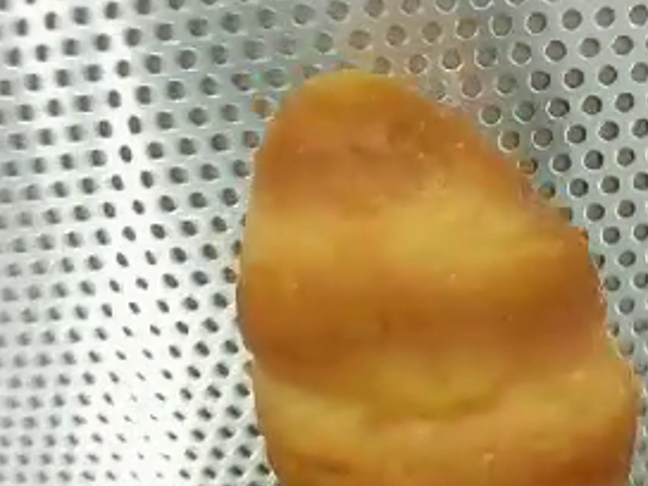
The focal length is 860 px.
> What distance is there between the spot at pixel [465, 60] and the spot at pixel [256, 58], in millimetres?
about 49 mm
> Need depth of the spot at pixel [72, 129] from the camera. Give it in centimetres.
about 21.0 cm
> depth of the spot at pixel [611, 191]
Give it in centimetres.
about 20.3 cm
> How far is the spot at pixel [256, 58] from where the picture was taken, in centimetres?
about 19.8 cm
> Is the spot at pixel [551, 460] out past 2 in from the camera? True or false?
true
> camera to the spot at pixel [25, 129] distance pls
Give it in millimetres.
about 208 mm
